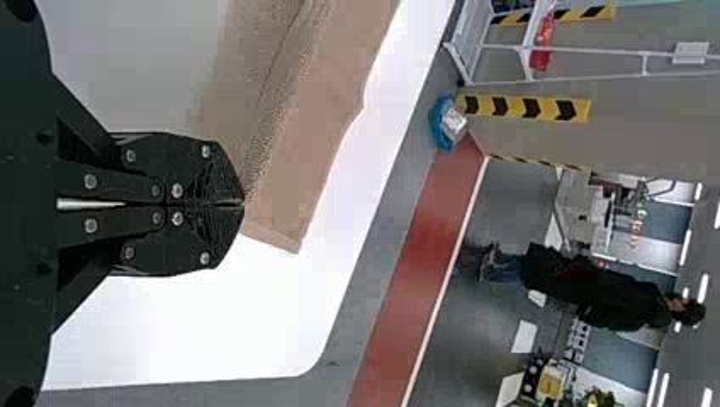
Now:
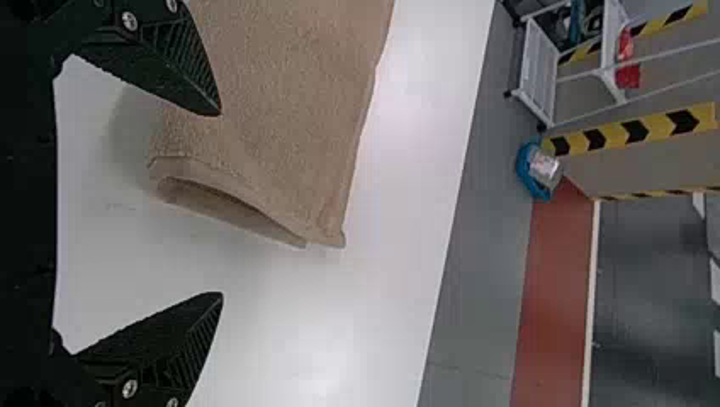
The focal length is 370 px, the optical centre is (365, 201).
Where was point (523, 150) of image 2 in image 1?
[440, 101]
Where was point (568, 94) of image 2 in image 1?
[489, 60]
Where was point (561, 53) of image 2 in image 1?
[495, 13]
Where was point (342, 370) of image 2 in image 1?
[280, 323]
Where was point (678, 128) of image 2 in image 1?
[561, 115]
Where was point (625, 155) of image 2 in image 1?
[518, 126]
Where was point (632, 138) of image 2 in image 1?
[527, 113]
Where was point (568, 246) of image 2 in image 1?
[454, 192]
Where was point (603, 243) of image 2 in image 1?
[482, 192]
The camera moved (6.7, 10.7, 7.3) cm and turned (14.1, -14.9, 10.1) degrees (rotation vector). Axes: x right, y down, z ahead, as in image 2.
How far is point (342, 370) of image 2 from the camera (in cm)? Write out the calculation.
Match in image 1: (280, 323)
Lens distortion: small
With the camera's turn undone = (280, 323) rotated by (-14.1, 14.9, -10.1) degrees = (407, 438)
Shift in y = 438 - 370 = 68 px
Pixels from centre = 438 - 201 = 237 px
Depth = (focal length * move down - pixels from centre * move ahead) / shift = (370 * 10.7 - 237 * 7.3) / 68 = (3959 - 1730.1) / 68 = 2228.9 / 68 = 32.8 cm
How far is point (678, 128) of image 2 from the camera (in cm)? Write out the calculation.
Match in image 1: (561, 115)
Lens distortion: small
With the camera's turn undone = (561, 115) rotated by (-14.1, 14.9, -10.1) degrees = (680, 153)
Shift in y = 153 - 128 = 25 px
Pixels from centre = 153 - 201 = -48 px
Depth = (focal length * move down - pixels from centre * move ahead) / shift = (370 * 10.7 - (-48) * 7.3) / 25 = (3959 - (-350.4)) / 25 = 4309.4 / 25 = 172.4 cm
